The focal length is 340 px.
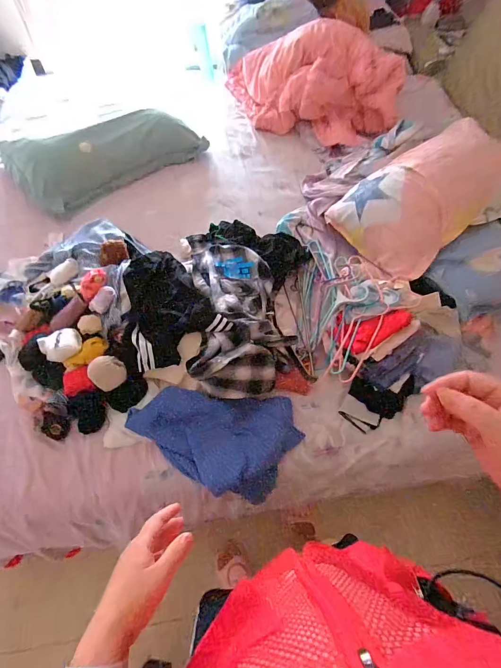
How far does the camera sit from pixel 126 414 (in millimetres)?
879

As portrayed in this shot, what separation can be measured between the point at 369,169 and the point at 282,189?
0.34 meters

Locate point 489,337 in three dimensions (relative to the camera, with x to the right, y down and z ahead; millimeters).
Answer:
(771, 11, 1089)

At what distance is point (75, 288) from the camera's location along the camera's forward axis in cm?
95.1

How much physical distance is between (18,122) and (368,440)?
195.5 centimetres

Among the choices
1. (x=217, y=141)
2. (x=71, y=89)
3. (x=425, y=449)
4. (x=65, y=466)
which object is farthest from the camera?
(x=71, y=89)

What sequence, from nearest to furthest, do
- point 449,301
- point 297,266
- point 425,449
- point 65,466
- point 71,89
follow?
point 65,466 → point 425,449 → point 449,301 → point 297,266 → point 71,89

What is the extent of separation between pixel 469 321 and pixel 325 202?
2.082 ft

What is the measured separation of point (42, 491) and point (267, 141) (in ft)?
5.14

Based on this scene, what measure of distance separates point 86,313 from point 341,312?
738 millimetres

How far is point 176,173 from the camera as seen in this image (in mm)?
1365

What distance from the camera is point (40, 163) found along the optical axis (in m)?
1.18

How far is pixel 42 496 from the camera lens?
0.83m

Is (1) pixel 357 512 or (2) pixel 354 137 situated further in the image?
(2) pixel 354 137

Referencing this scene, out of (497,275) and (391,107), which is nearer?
(497,275)

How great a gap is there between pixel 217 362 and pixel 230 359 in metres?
0.04

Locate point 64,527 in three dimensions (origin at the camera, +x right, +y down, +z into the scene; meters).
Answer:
(-0.465, 0.486, 0.845)

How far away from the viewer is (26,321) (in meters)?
0.95

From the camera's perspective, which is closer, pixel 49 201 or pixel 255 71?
pixel 49 201

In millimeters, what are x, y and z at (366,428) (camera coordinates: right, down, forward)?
(325, 267, 949)

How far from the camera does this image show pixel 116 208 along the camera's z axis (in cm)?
123.2

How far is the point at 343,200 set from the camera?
1.17 m

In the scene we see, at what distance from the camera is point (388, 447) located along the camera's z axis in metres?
0.94
